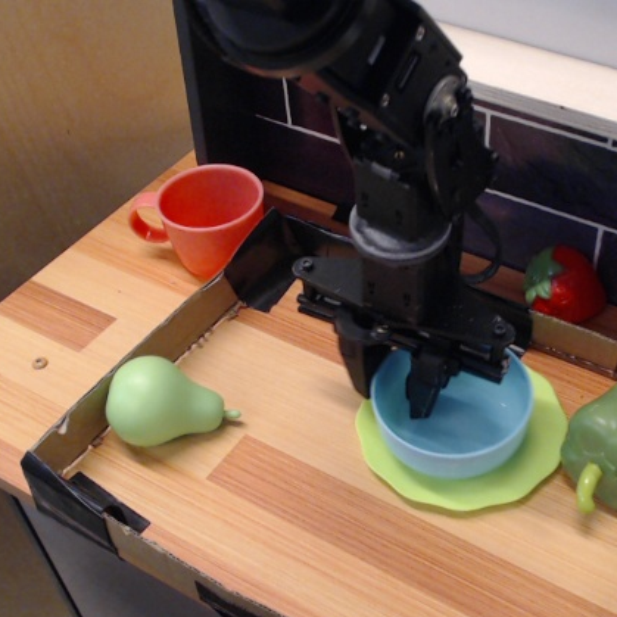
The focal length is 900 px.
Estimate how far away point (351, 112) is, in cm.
29.2
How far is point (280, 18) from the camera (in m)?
0.218
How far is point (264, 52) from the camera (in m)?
0.228
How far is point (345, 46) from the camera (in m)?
0.253
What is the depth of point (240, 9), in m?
0.217
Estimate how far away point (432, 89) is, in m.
0.289
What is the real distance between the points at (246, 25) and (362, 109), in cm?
5.0
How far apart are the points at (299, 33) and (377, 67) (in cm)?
4.8
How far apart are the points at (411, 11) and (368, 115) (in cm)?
3.2
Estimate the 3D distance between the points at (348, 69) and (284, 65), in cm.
3.4
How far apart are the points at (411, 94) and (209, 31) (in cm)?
7.3
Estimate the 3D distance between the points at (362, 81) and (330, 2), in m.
0.047
